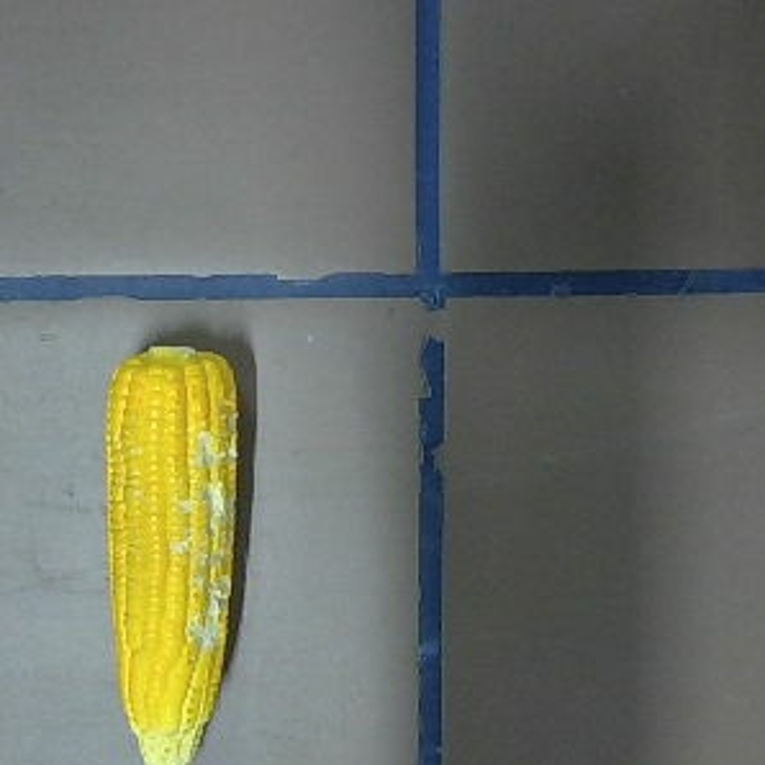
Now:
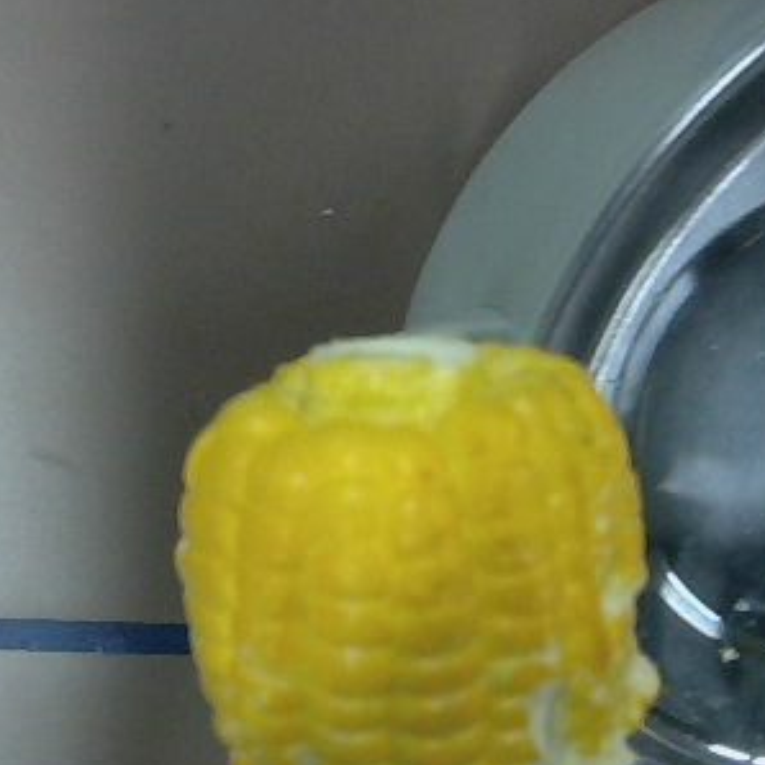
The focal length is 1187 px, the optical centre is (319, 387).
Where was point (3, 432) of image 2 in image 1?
[479, 127]
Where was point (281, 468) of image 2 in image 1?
moved
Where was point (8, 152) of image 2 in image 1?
out of view
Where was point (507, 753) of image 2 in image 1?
moved
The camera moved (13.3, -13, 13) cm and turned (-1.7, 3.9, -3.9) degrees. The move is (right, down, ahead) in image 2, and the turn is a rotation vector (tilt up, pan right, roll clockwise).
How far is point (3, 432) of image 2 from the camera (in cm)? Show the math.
Same point in image 1: (479, 127)
Lens distortion: small
With the camera's turn undone = (479, 127) rotated by (1.7, -3.9, 3.9) degrees = (417, 101)
Disparity in x = 417 - 3 = 414 px
Pixels from centre = 417 - 319 = 98 px
Depth = (focal length · move right - pixels from centre · move ahead) / disparity = (1187 · 13.3 - 98 · 13) / 414 = (15787.1 - 1274) / 414 = 14513.1 / 414 = 35.1 cm
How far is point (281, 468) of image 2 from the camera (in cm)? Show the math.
Same point in image 1: it moved, so can't triangulate
Estimated depth ≈ 12.6 cm
